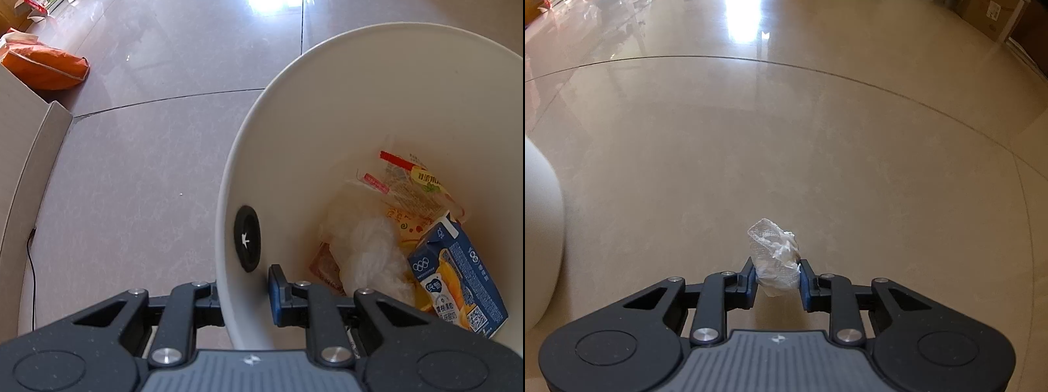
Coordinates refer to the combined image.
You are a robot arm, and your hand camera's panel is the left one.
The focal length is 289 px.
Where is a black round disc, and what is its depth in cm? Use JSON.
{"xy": [247, 239], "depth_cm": 13.0}
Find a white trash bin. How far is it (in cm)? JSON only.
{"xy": [370, 58], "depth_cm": 15.4}
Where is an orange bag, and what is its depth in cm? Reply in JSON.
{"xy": [47, 66], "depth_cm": 53.8}
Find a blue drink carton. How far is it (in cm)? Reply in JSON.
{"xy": [455, 279], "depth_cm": 18.2}
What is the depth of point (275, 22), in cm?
54.8
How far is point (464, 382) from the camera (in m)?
0.041
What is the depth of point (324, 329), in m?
0.071
